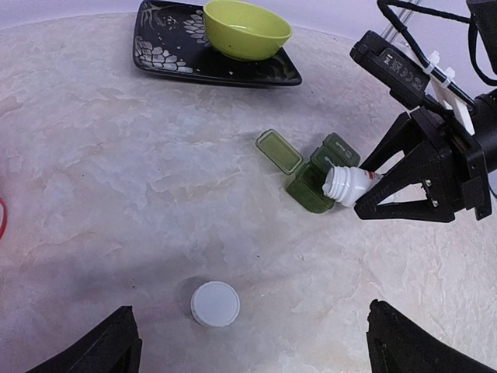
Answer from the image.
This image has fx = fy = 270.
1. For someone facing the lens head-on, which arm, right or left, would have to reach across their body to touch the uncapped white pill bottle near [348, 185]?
Right
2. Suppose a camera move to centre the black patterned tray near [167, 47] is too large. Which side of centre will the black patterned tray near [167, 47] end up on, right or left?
Right
